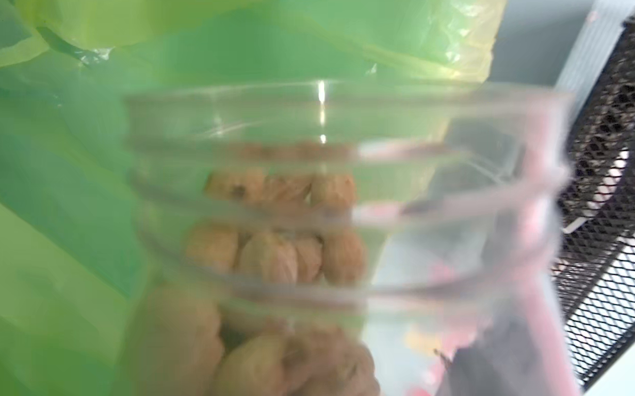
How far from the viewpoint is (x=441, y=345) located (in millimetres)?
241

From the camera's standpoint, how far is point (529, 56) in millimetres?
342

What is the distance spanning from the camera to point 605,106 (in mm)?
185

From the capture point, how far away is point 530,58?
13.46 inches

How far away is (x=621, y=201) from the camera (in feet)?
0.674

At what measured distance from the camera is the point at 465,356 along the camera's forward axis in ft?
0.775

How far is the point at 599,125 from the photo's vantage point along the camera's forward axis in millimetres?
191

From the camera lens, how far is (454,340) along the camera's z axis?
10.58 inches

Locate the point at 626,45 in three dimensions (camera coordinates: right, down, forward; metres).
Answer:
(0.158, -0.073, 0.170)

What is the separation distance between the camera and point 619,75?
17.6cm
